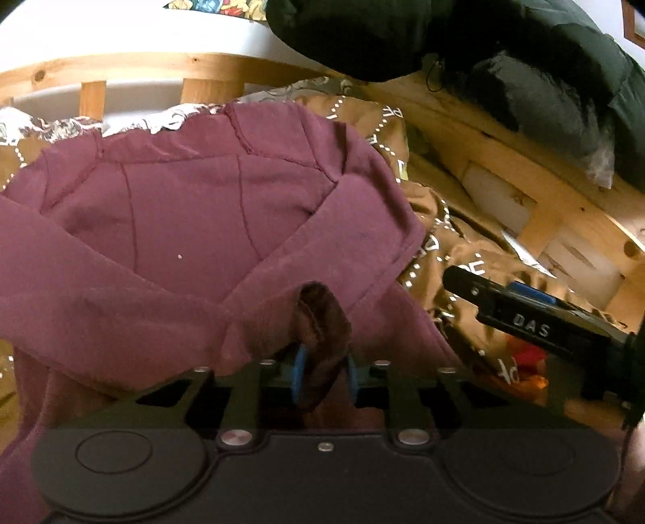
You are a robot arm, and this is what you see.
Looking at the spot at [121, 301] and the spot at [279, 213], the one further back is the spot at [279, 213].
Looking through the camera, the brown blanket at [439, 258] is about 11.0 inches away.
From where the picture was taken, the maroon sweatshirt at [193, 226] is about 10.8 inches away.
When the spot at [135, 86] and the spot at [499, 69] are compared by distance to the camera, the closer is the spot at [499, 69].
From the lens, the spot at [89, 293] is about 6.3 inches away.
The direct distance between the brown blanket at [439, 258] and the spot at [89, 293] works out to 11.7 inches.
